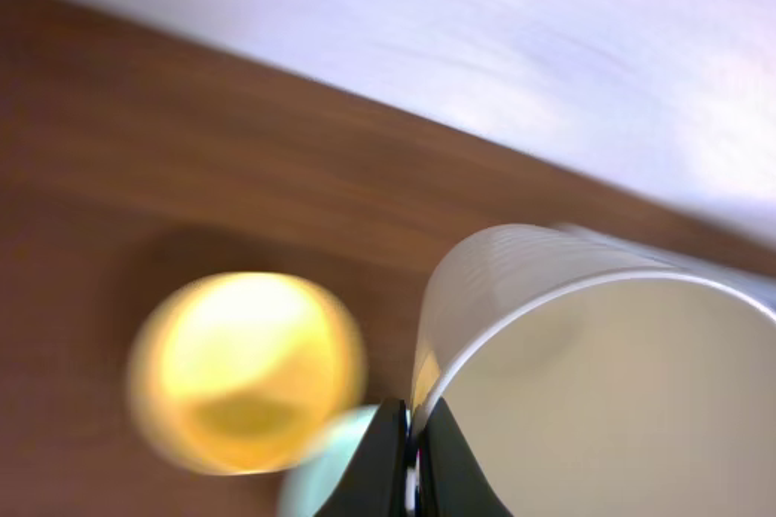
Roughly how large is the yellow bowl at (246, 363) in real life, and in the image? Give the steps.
Real size ≈ 15.8 cm
Edges: (128, 373), (363, 373)
Size in pixels = 363 − 128 = 235 px
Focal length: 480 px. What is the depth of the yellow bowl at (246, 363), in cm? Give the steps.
Distance = focal length × real size / size in pixels = 480 × 15.8 / 235 = 32.3 cm
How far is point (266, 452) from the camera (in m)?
0.298
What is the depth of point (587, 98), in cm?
40.6
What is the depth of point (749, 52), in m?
0.342
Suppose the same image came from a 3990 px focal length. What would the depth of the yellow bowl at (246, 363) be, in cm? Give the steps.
Distance = focal length × real size / size in pixels = 3990 × 15.8 / 235 = 268.3 cm
